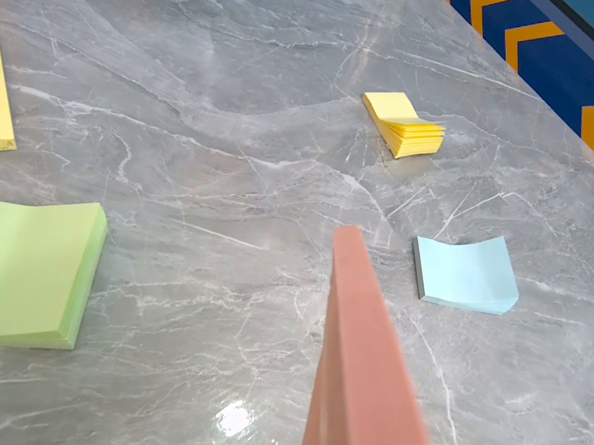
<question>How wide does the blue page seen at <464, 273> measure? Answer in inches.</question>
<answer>2.1</answer>
